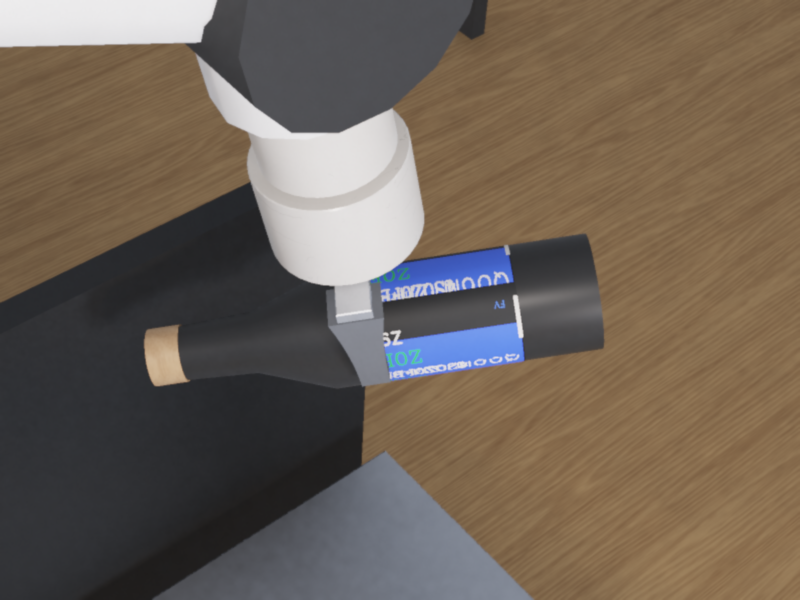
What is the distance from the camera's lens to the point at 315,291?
67.9 cm

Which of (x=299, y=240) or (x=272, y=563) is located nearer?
(x=299, y=240)

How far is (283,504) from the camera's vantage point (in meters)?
1.010

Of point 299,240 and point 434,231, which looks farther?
point 434,231

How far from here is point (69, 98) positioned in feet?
7.368

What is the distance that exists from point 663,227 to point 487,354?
4.842ft

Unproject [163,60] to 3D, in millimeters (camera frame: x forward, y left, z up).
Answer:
(2330, 408, 413)

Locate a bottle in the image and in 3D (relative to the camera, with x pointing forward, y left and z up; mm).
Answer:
[420,320], at (667, -10, -10)

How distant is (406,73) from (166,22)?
0.342 feet

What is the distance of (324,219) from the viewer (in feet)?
1.908

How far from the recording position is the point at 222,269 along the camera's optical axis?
2.605ft

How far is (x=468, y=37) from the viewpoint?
7.915 feet

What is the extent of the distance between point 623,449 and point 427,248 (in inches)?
17.70

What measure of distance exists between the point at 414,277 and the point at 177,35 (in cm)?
23.9

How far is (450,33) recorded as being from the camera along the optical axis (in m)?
0.519

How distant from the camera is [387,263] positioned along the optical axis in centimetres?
61.3

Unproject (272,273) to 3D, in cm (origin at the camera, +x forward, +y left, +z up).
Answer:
(82.9, 7.8, 1.6)

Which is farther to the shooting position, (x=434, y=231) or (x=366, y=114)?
(x=434, y=231)
